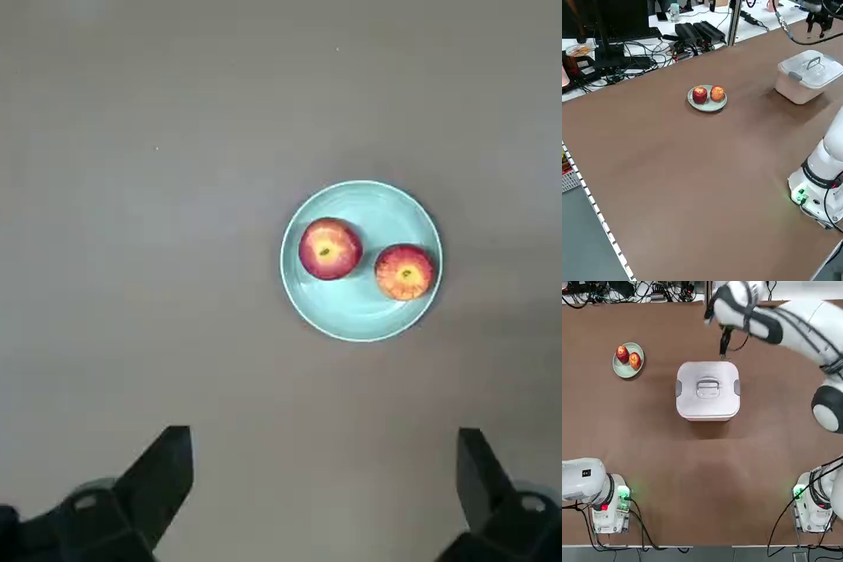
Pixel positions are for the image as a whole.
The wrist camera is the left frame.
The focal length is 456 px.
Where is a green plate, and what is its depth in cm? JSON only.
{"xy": [362, 323], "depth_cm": 58.2}
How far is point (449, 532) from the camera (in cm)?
62.4
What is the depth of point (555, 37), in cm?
53.9
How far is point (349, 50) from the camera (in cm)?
55.4
